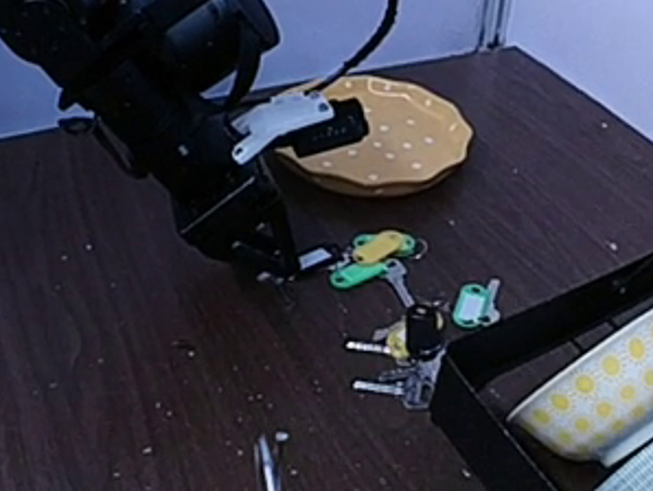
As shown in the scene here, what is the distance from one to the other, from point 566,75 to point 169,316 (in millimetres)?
586

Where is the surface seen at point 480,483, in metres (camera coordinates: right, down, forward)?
(0.093, 0.143, 0.426)

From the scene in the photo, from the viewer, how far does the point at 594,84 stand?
0.817 m

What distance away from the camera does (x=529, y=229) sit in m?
0.620

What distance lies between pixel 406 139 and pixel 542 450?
0.354 metres

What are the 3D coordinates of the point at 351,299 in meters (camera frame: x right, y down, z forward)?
(0.018, 0.039, 0.543)

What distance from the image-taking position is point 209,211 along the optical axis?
0.472m

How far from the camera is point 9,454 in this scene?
414mm

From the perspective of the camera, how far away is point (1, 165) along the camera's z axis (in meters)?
0.647

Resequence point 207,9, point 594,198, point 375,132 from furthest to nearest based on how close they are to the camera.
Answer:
point 375,132, point 594,198, point 207,9

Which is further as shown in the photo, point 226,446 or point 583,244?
point 583,244

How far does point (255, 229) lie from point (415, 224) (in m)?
0.158

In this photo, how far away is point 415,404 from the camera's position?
46.8 centimetres

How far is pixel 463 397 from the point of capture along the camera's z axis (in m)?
0.397

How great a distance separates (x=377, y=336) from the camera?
517mm

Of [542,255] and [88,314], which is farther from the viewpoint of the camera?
[542,255]

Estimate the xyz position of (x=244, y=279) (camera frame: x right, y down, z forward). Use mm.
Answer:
(-61, 26, 554)

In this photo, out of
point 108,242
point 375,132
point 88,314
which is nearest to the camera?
point 88,314

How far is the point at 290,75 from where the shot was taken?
87.7 cm

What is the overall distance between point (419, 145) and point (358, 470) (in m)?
0.347

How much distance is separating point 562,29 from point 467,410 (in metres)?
0.603

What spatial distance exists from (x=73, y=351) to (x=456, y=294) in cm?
27.9

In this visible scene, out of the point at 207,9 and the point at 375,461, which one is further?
the point at 375,461
